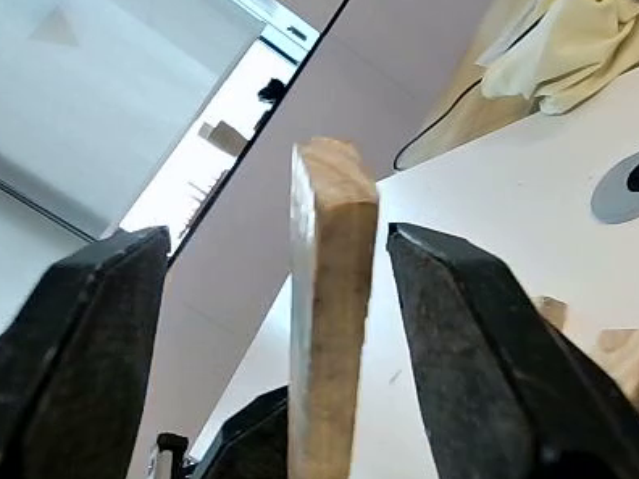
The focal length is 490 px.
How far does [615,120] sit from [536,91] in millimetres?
73

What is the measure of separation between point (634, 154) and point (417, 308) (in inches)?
13.67

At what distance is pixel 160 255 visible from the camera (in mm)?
88

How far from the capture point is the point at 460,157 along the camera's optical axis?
0.589m

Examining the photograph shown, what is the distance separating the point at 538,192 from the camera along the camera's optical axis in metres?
0.426

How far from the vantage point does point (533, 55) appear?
44.0cm

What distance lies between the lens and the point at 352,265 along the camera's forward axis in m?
0.089

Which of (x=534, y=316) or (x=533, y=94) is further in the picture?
(x=533, y=94)

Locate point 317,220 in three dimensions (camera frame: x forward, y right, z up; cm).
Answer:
(8.6, 0.0, 0.3)

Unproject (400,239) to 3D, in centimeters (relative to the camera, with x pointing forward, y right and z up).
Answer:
(9.0, 1.4, 0.0)

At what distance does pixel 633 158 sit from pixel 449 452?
1.161 feet

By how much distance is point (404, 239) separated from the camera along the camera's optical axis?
8.8 cm

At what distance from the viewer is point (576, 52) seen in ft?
1.386

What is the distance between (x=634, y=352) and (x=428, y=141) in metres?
0.530

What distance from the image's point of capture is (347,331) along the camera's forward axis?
0.312 ft

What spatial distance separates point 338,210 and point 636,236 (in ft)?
0.984

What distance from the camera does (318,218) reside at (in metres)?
0.086

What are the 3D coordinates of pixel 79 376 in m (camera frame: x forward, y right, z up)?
(0.060, -0.030, -0.017)

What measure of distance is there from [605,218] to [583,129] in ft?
0.369
